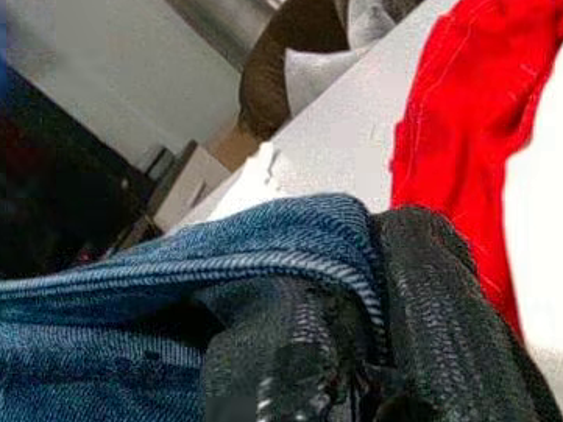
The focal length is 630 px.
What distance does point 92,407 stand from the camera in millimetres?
114

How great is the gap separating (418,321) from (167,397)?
57 mm

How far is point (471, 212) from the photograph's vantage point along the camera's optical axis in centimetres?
30.7

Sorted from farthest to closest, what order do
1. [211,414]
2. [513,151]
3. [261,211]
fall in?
[513,151] > [261,211] > [211,414]

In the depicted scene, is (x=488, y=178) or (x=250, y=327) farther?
(x=488, y=178)

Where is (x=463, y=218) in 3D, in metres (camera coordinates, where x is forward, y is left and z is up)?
(0.309, -0.091, -0.004)

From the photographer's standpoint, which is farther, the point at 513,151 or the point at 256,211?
the point at 513,151

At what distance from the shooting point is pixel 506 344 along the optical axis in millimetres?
66

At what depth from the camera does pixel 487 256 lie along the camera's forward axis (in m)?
0.281

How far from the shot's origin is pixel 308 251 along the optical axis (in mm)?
78

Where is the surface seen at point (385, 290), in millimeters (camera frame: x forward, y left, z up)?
(76, -13, -9)

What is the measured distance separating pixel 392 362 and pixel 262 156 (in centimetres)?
85.6

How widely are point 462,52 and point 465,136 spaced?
0.057 m

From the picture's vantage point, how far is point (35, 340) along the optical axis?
119mm

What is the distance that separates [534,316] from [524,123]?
4.55 inches

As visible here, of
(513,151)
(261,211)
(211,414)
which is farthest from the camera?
(513,151)

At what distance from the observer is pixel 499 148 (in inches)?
11.83

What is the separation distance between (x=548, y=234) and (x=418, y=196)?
0.410ft

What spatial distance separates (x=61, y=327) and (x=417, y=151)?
0.292 metres

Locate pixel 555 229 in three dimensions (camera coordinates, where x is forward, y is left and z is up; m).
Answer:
(0.229, -0.102, -0.007)

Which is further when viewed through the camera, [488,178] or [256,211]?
[488,178]

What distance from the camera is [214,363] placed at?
6.8cm

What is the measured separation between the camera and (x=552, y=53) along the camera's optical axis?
31.8cm
